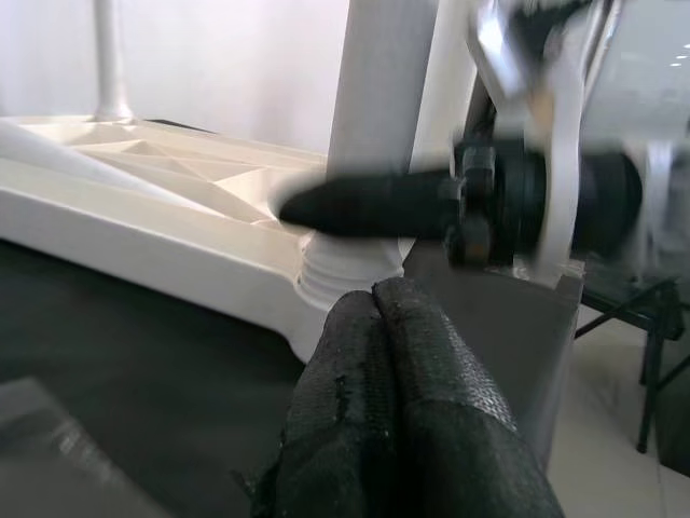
- Which object lies further away from the lens, the surface at (501, 405) or the surface at (410, 154)?
- Comparing the surface at (501, 405) with the surface at (410, 154), the object at greater depth is the surface at (410, 154).
- The surface at (440, 373) — depth?
- The surface at (440, 373) sits 6.3 centimeters from the camera.
- How far are the surface at (501, 405) and the surface at (541, 334) from each other?
- The 3D distance between the surface at (501, 405) and the surface at (541, 334) comes to 28.6 centimeters.
